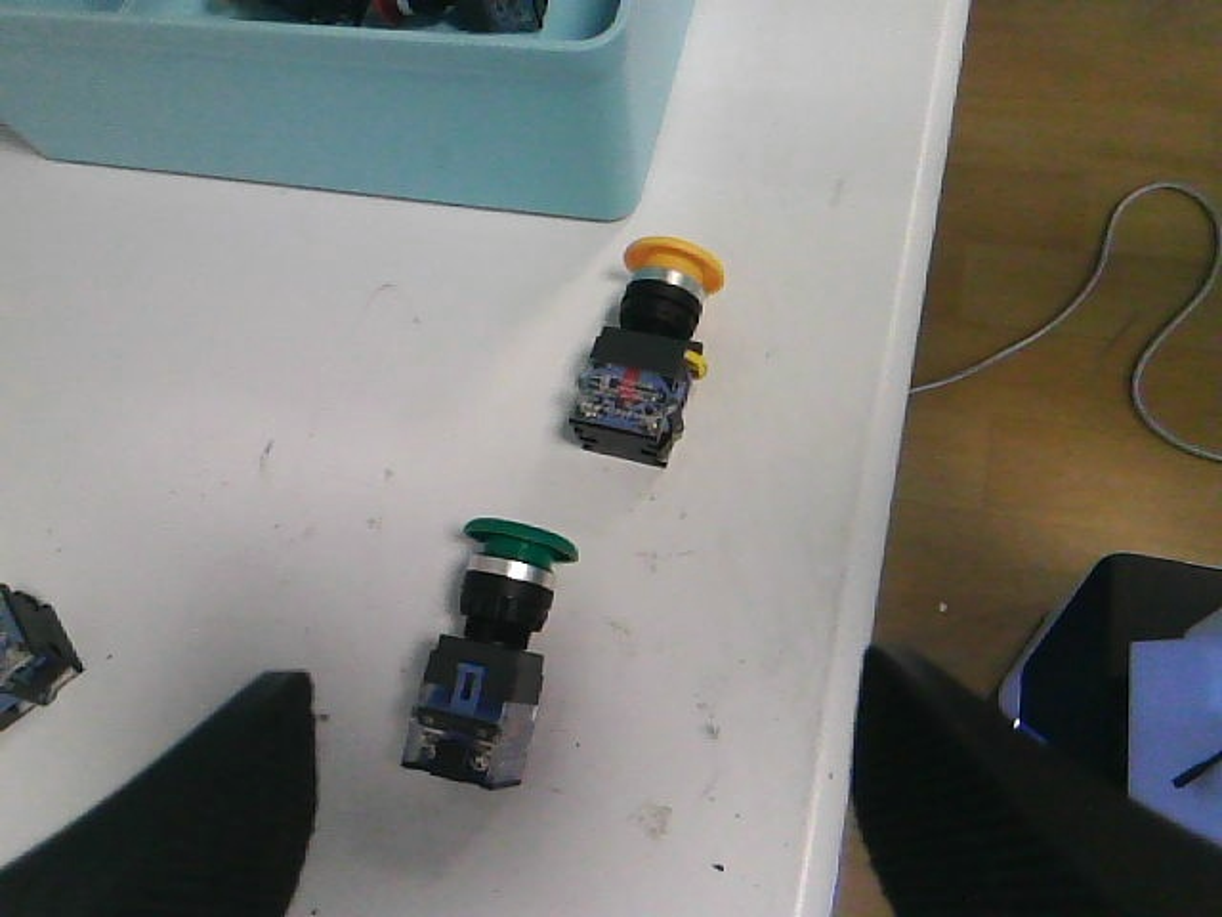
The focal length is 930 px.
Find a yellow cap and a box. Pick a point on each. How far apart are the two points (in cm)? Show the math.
Yellow cap: pixel (669, 253), depth: about 33.1 cm
Box: pixel (537, 123), depth: about 32.4 cm
Difference in the image plane: about 6.3 cm
Depth difference = 33.1 - 32.4 = 0.7 cm
Total distance = sqrt(difference in the image plane^2 + depth difference^2) = sqrt(6.3^2 + 0.7^2) = 6.3 cm
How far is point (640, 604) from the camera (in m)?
0.314
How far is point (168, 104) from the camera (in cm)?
36.6
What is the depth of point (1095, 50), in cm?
138.6
